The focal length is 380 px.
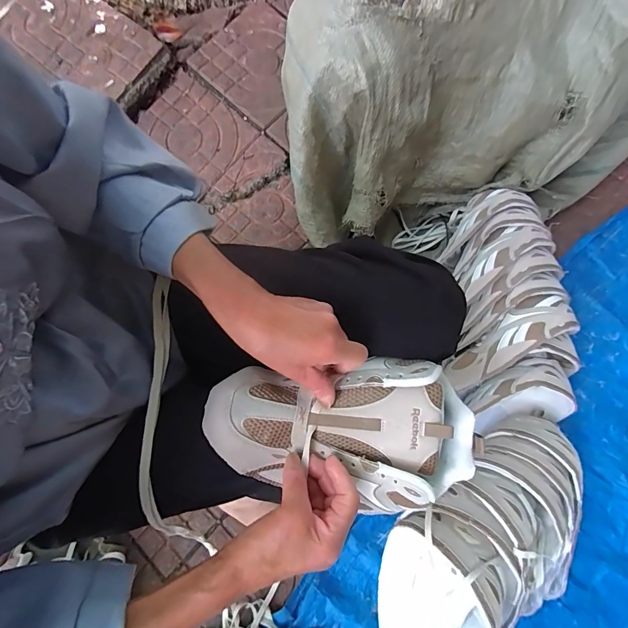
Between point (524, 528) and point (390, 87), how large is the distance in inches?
24.70

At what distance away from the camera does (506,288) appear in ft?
1.99

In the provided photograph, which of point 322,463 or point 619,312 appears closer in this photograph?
point 322,463

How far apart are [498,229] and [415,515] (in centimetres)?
47.8

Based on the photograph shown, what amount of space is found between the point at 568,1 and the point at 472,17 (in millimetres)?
181

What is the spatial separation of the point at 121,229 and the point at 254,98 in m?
0.70

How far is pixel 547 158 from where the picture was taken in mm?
671

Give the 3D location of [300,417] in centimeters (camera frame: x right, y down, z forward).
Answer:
(-1.2, 9.1, 32.9)

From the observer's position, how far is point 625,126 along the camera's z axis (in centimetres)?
73.8

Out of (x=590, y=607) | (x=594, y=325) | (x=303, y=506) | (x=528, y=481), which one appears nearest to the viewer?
(x=303, y=506)

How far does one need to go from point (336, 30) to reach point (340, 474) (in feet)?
1.88

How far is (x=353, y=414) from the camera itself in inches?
12.76

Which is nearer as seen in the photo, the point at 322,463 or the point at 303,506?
the point at 303,506

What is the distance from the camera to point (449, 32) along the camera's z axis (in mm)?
560

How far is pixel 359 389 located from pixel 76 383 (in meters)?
0.23

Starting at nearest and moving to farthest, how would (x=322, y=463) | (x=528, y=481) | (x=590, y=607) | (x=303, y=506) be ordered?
1. (x=303, y=506)
2. (x=322, y=463)
3. (x=528, y=481)
4. (x=590, y=607)

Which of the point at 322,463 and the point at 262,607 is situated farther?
the point at 262,607

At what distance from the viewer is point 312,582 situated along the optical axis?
601 mm

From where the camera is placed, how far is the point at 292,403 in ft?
1.09

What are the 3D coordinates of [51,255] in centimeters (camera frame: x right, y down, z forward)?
(-18.7, -4.1, 26.8)

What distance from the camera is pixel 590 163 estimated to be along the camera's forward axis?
757mm

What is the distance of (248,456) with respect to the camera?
329 millimetres

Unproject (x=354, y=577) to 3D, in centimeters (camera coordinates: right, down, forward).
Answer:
(6.6, 42.7, 60.7)
